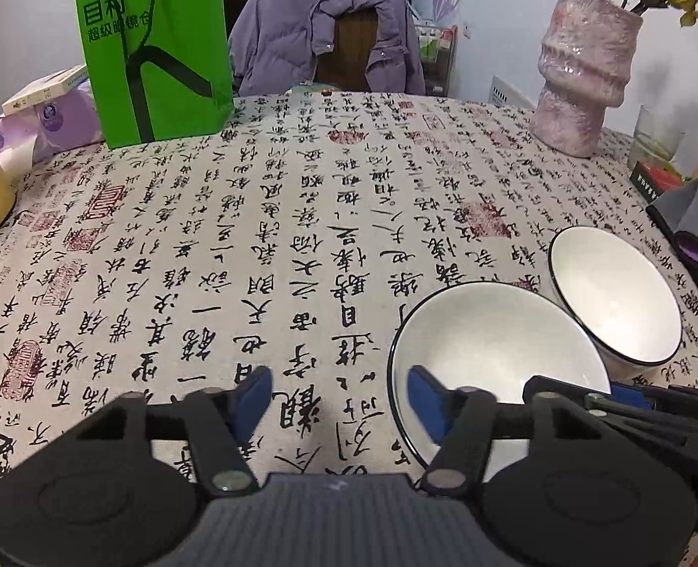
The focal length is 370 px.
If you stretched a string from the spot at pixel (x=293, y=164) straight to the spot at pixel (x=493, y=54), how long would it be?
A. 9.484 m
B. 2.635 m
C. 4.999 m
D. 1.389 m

D. 1.389 m

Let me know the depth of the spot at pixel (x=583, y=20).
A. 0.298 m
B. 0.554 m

A. 0.298 m

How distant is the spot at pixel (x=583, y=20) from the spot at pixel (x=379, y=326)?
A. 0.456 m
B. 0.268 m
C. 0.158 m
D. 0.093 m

A. 0.456 m

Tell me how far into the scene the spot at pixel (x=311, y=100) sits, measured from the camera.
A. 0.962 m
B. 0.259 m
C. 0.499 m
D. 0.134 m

C. 0.499 m

